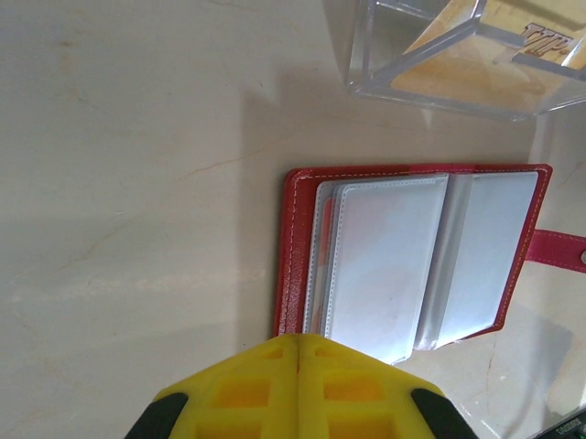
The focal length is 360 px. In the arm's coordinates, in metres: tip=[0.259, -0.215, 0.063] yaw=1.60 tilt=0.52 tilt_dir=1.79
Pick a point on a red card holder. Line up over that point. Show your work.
Red card holder: at (302, 182)
Spot straight below the gripper: (236, 277)
Gap right in the image ≈ 0.025 m
Gap up in the image ≈ 0.033 m
Image right, in the arm's axes = (cos(yaw), sin(yaw)) = (cos(1.60), sin(1.60)) = (-0.029, 1.000)
Image up, in the arm's axes = (-sin(yaw), cos(yaw)) = (-1.000, -0.029)
Move = gap right * image right + gap up * image up = 0.025 * (-0.029, 1.000) + 0.033 * (-1.000, -0.029) = (-0.034, 0.024) m
New position = tip + move = (0.259, -0.215) + (-0.034, 0.024) = (0.225, -0.191) m
Distance to move = sqrt((-0.034)^2 + 0.024^2) = 0.042 m
Lined up already (within 0.02 m)? 0.042 >= 0.02, so no
